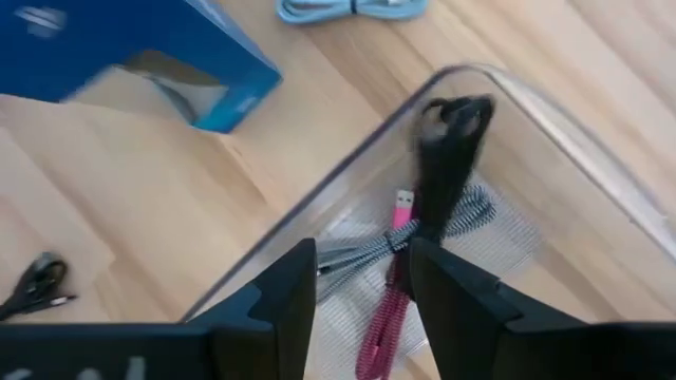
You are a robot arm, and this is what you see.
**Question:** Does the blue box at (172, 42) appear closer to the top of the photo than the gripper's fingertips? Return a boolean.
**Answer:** true

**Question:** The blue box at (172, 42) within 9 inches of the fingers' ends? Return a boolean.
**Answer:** true

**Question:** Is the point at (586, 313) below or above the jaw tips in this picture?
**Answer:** below

